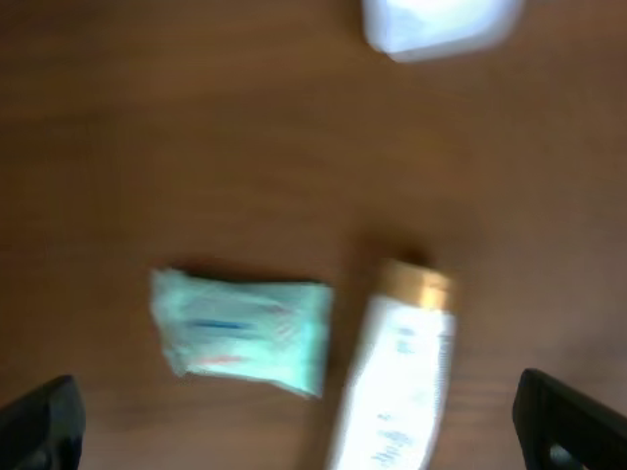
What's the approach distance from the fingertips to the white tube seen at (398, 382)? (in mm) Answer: about 153 mm
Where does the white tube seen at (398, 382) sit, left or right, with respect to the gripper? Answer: right
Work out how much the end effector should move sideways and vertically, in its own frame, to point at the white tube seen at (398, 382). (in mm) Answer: right: 66 mm and down: 143 mm
